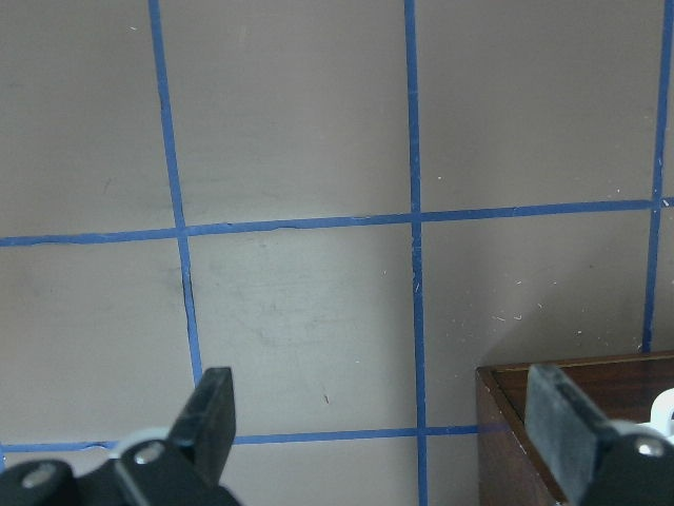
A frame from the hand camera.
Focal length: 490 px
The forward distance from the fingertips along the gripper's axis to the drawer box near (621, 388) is 0.28 meters.
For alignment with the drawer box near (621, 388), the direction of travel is right.
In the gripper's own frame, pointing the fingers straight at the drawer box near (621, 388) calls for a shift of 0.24 meters right and 0.15 meters down.
